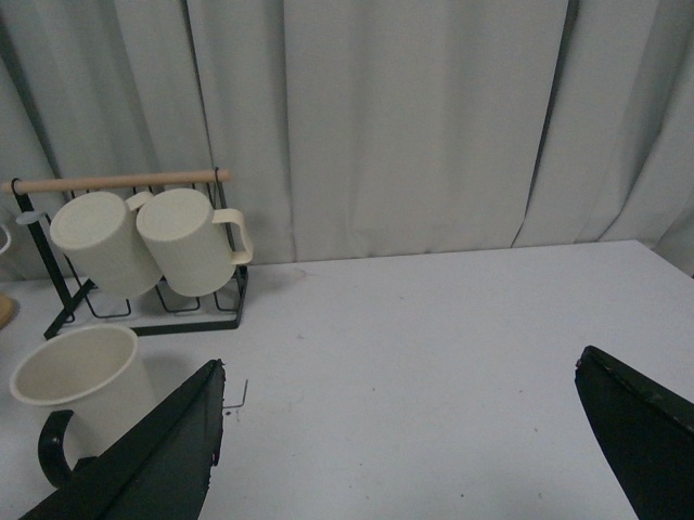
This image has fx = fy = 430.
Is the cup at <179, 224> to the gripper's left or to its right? left
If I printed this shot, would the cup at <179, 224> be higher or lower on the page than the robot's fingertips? higher
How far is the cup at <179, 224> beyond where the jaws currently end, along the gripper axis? around 31.4 cm
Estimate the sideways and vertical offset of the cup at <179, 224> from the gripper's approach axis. left: 17.6 cm, then down: 11.0 cm
